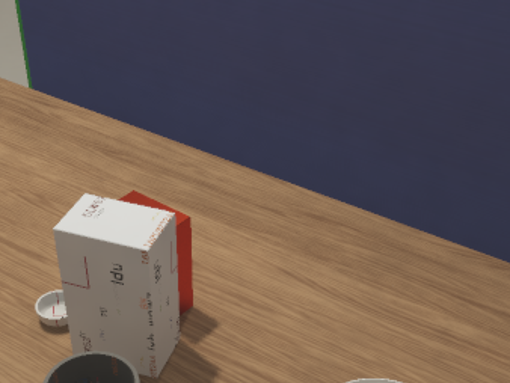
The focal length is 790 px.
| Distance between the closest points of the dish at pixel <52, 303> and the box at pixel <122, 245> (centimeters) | 2.0 centimeters |
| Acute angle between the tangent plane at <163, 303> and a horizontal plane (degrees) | 90 degrees |
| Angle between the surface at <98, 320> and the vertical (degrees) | 0 degrees |
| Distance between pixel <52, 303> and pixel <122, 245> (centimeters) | 22.4 centimeters |
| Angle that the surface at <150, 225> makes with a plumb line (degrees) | 90 degrees |
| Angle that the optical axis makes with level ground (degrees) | 33 degrees |
